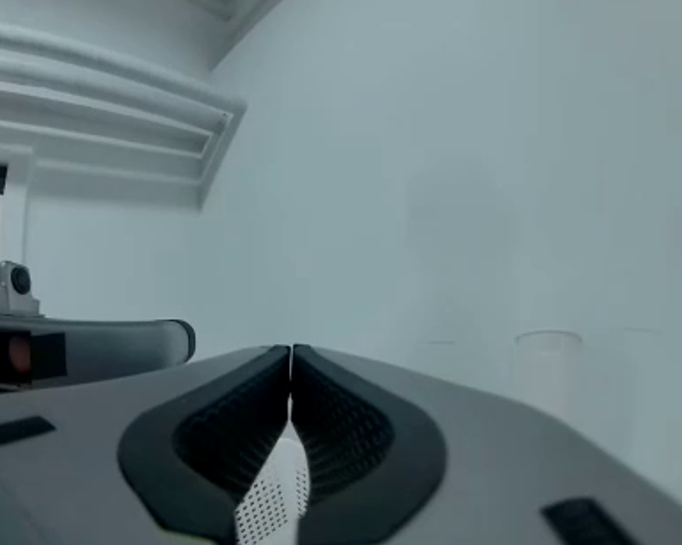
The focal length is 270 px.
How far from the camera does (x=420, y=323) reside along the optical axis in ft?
2.394

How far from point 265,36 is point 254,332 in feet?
4.633

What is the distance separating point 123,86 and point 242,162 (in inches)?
24.75

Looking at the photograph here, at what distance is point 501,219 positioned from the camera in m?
0.584

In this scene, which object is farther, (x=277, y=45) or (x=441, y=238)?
(x=277, y=45)

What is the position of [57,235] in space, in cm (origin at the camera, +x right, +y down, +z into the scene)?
(-124.6, -10.1, 80.4)

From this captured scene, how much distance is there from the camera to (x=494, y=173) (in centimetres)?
57.5

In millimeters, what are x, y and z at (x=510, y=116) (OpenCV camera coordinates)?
(416, -345, 525)

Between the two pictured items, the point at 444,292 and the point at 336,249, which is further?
the point at 336,249

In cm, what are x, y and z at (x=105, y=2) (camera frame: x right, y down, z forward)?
(-131.2, -148.6, 67.3)

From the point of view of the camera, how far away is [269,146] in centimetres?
100.1

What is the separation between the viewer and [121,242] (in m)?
1.046

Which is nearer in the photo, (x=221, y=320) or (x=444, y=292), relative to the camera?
(x=444, y=292)

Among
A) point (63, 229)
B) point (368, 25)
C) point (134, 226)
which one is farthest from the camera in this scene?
point (134, 226)

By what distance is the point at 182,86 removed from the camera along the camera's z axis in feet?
2.672

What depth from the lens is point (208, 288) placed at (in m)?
1.319

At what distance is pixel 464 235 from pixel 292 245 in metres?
0.582

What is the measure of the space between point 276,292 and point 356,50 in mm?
930

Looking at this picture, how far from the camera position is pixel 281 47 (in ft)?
2.958

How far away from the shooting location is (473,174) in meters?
0.605

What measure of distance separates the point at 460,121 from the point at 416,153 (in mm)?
142

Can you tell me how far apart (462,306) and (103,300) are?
4.688ft

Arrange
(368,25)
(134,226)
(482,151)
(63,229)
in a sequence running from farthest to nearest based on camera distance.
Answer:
(134,226) → (63,229) → (368,25) → (482,151)
